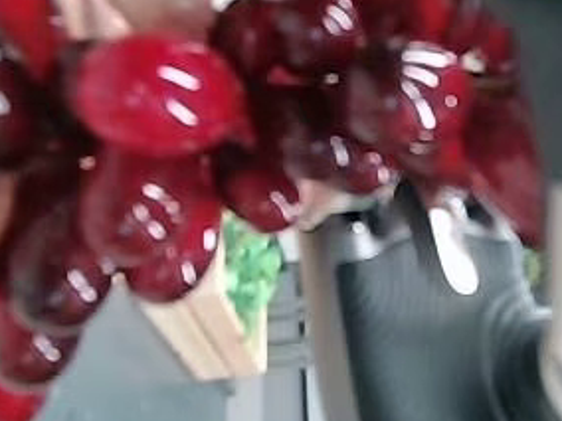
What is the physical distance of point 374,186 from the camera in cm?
13.2

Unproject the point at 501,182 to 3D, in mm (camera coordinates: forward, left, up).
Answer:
(121, -45, 6)

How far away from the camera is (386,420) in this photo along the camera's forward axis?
7.37 inches

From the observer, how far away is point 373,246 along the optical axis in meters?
0.19

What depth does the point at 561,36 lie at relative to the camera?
6.1 cm

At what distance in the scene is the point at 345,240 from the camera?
0.644 ft

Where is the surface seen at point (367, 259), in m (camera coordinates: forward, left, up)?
(0.194, -0.027, -0.015)

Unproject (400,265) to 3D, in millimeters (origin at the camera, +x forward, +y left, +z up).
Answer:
(196, -38, -17)

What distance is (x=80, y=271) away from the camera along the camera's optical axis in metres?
0.12

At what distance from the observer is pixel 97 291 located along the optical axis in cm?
12.1

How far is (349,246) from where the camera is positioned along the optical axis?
0.20 metres

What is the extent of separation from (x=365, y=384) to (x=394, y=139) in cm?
10.1

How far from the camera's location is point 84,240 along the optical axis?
117 millimetres
